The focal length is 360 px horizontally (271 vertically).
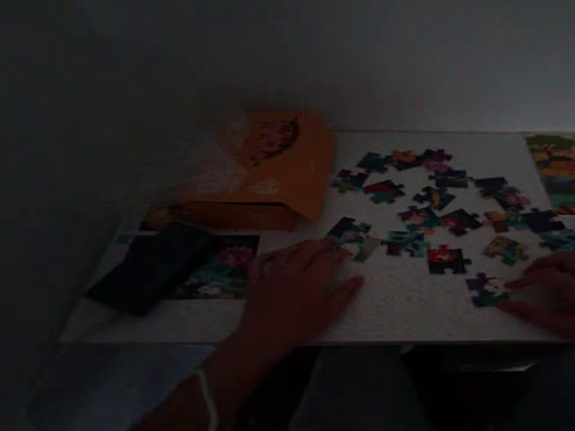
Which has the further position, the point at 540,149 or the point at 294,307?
the point at 540,149

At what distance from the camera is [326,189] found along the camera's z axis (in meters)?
0.509

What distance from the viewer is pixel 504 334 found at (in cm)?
30.9

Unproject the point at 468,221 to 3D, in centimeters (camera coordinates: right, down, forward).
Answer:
(23.1, 0.5, 43.4)

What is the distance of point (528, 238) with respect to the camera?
0.398 m

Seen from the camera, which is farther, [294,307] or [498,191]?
[498,191]

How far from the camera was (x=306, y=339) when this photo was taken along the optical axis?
34.0cm

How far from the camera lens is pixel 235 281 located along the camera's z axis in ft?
1.397

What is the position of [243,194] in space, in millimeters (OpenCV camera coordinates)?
(-47, -29, 451)

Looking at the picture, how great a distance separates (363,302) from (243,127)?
327 mm

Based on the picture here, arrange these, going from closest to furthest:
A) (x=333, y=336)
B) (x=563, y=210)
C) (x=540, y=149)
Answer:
(x=333, y=336)
(x=563, y=210)
(x=540, y=149)

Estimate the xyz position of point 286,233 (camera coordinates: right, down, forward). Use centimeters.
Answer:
(0.0, 3.1, 47.0)

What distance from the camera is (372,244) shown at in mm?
431

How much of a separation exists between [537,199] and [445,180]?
130 millimetres

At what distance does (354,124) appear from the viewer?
60.6 centimetres

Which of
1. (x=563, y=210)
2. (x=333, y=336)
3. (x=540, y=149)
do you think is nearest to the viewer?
(x=333, y=336)

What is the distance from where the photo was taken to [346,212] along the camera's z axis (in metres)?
0.482

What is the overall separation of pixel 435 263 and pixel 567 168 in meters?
0.300

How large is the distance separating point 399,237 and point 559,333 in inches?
9.00

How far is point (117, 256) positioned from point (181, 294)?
109mm

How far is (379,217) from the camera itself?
46.3 centimetres

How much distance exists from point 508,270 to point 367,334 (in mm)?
197
